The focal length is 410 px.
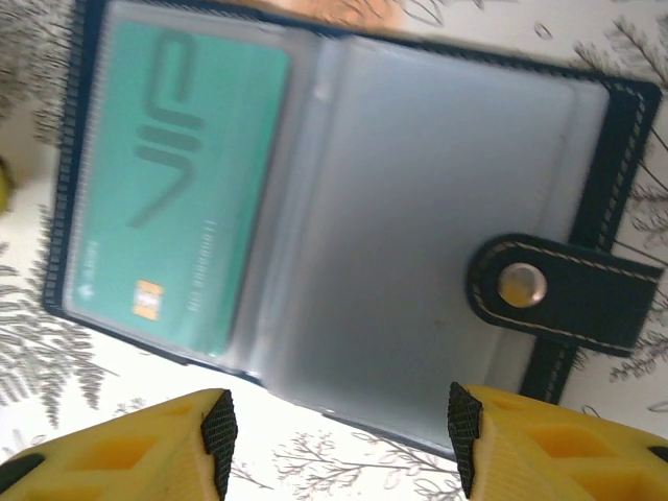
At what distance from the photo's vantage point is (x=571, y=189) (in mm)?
102

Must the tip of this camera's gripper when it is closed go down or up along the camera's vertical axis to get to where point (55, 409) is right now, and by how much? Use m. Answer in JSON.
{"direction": "down", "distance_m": 0.021}

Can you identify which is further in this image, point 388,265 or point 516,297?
point 388,265

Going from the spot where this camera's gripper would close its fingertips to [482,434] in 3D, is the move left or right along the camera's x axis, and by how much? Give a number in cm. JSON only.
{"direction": "right", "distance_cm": 2.6}

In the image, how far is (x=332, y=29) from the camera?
11.1 cm

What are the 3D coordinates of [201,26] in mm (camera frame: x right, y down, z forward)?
(-37, -61, 111)

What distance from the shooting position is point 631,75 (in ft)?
0.318

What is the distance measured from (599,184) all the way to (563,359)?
45 millimetres

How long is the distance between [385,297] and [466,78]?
0.203 feet

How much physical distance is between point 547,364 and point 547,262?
31mm

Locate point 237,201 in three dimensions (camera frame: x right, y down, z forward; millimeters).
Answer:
(-27, -13, 111)

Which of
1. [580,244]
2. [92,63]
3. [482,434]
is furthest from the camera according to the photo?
[92,63]

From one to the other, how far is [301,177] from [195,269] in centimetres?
4.0

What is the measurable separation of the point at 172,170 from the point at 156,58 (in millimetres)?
31

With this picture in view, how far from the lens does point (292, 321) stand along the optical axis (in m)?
0.121

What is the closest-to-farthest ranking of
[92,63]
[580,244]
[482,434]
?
1. [482,434]
2. [580,244]
3. [92,63]

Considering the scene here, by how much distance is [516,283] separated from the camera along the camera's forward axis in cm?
9.2

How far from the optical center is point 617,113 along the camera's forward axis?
0.098 meters

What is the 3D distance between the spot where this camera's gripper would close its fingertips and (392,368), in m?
0.027

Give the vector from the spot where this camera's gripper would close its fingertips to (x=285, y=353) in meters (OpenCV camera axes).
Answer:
(-0.017, -0.005, 0.029)

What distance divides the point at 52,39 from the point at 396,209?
12.4cm

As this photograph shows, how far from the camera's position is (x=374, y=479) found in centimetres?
12.0

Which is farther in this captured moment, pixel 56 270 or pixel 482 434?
pixel 56 270

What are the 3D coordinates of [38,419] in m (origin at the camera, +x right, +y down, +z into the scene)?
(-0.108, 0.061, 0.145)

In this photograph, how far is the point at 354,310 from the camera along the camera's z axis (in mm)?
117

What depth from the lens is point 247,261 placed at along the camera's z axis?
119 millimetres
